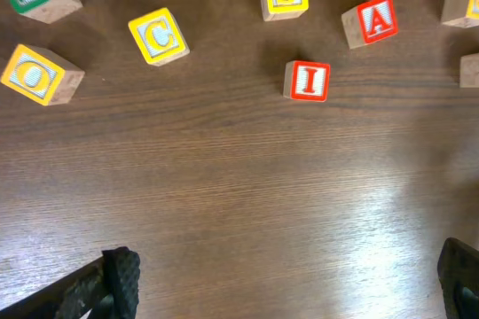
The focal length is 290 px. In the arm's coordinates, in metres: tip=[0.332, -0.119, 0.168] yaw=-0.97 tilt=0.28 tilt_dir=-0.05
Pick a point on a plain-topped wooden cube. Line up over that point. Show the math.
Plain-topped wooden cube: pixel (467, 13)
Spot straight below the gripper: (246, 152)
Gap right in the image: about 0.185 m
Gap up in the image: about 0.121 m
Image right, in the arm's axes = (cos(yaw), sin(yaw)) = (cos(-0.97), sin(-0.97)) = (0.565, -0.825)
Image up, in the arm's axes = (-sin(yaw), cos(yaw)) = (0.825, 0.565)
Move = gap right * image right + gap up * image up = 0.185 * (0.565, -0.825) + 0.121 * (0.825, 0.565) = (0.204, -0.084) m
New position = tip + move = (0.332, -0.119) + (0.204, -0.084) = (0.536, -0.203) m
Distance to move = sqrt(0.204^2 + (-0.084)^2) = 0.221 m
Lined up before moving (within 0.02 m)? 0.221 >= 0.02, so no
